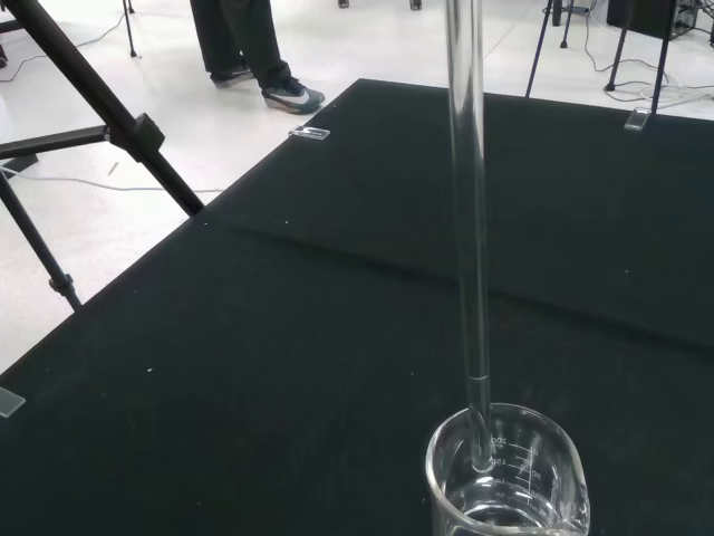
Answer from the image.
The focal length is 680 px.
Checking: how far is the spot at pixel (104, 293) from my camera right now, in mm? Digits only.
586
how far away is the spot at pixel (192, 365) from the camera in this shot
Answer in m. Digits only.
0.505
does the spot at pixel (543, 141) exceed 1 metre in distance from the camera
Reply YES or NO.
NO
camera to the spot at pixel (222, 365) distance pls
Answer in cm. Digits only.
50.1
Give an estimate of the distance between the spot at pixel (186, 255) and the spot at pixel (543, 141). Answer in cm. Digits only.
37.7
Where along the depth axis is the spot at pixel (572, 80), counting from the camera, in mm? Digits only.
2315
